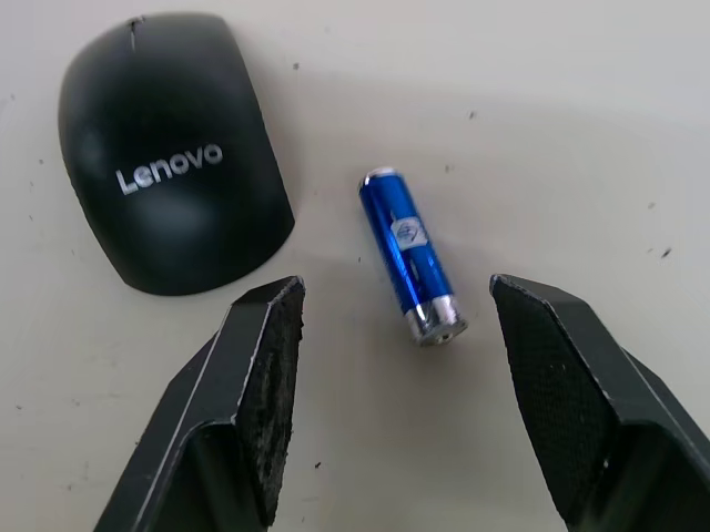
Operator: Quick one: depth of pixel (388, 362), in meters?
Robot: Roughly 0.104 meters.
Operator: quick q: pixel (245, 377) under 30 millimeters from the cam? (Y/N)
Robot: N
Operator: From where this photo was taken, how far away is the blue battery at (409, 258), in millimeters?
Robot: Close to 111 millimeters.
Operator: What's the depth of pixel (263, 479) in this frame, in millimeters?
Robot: Depth: 64 millimeters.
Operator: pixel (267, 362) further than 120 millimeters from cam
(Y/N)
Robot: N
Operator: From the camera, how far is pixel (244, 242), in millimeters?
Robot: The depth is 115 millimeters.
